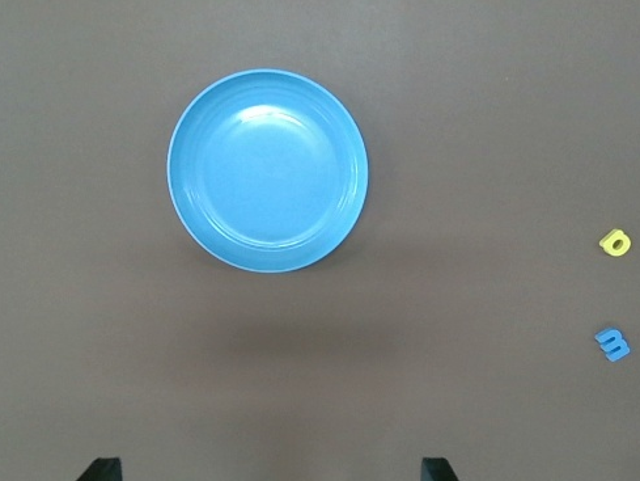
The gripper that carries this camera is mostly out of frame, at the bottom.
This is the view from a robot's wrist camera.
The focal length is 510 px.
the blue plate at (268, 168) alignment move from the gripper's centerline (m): left 0.027 / up 0.141
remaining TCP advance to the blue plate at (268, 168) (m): 0.362
